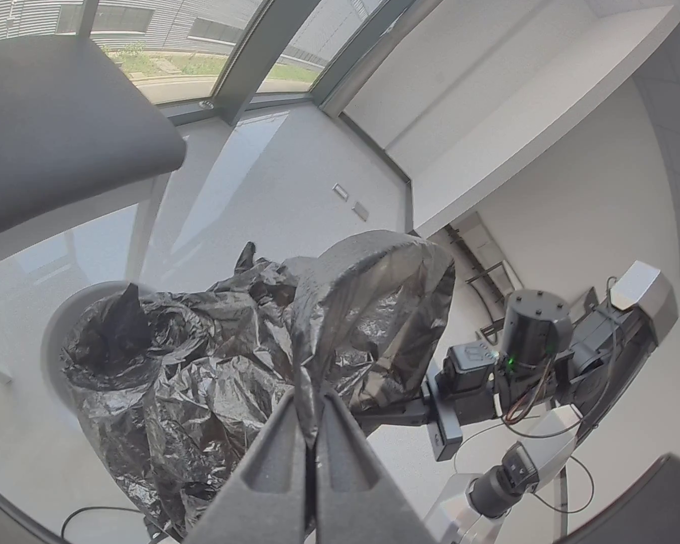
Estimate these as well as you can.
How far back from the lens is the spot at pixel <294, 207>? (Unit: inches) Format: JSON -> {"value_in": 45.0}
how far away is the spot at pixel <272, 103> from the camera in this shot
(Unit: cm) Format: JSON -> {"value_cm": 151.7}
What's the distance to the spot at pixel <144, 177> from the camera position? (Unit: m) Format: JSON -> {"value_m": 0.219}
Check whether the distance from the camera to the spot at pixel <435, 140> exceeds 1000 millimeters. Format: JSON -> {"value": true}
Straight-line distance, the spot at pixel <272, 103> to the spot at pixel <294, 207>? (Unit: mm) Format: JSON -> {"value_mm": 964}
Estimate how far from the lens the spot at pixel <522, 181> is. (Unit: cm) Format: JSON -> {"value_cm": 236.4}
